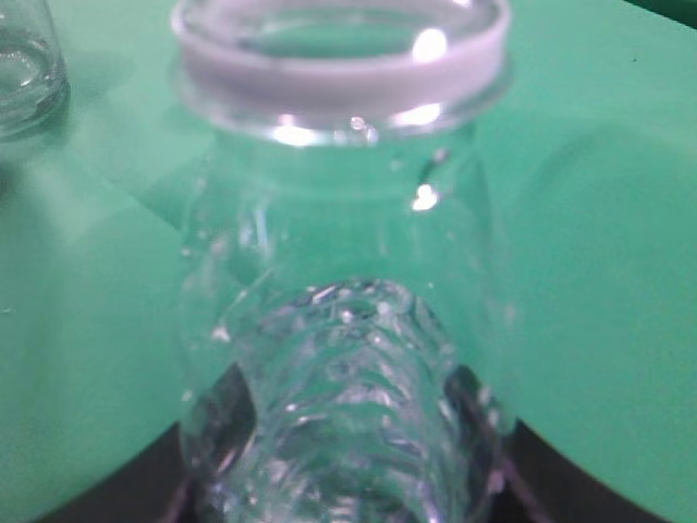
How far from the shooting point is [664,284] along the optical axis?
0.242 m

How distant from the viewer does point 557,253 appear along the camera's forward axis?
0.253 meters

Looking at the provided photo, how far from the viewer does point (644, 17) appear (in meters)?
0.399

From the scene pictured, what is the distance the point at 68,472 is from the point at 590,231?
0.243 meters

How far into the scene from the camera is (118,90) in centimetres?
31.4

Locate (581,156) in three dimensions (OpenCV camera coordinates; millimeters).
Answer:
(127, -48, 297)

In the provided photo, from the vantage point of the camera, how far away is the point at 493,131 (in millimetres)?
308

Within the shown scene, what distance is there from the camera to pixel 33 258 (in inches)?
9.38

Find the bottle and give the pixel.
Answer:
(339,218)

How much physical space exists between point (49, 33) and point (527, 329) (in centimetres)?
28.4

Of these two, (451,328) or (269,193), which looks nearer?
(451,328)

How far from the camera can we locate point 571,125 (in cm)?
31.5

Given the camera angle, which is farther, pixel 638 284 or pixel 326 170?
pixel 326 170

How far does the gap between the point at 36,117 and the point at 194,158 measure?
0.086m

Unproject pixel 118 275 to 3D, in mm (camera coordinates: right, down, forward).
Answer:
(-104, 15, 240)

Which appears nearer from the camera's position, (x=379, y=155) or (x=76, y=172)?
(x=76, y=172)

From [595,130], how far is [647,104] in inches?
1.85

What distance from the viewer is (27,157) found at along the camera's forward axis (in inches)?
10.79
